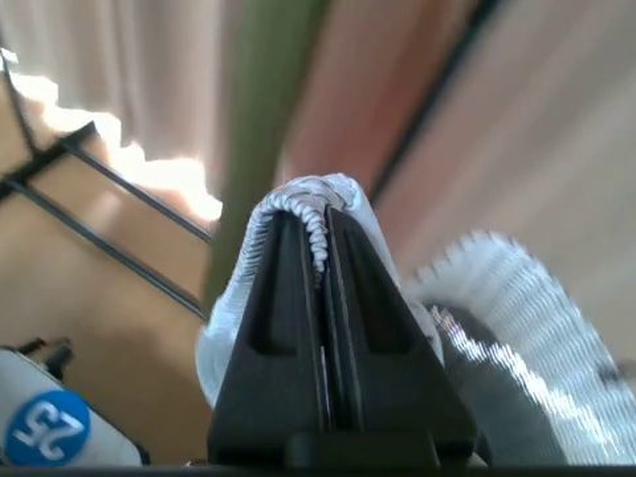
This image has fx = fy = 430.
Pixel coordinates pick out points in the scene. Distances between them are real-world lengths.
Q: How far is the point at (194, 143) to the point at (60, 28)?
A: approx. 0.333 m
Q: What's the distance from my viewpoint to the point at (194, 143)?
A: approx. 0.940 m
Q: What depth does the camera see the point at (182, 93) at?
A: approx. 0.829 m
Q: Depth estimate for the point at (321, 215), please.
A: approx. 0.106 m
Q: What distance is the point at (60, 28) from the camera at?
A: approx. 0.788 m
